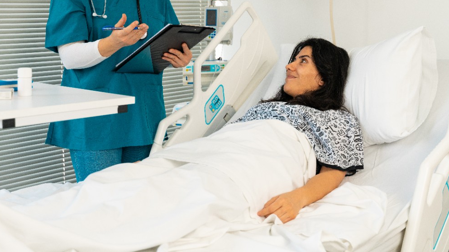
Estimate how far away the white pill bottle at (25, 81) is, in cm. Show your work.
Edge pixels: (24, 67), (24, 96)
True size ≈ 9.0 cm
Apparent size = 96 - 67 = 29 px
Focal length ≈ 540 px
Distance = focal length × true size / apparent size = 540 × 9.0 / 29 = 167.6 cm
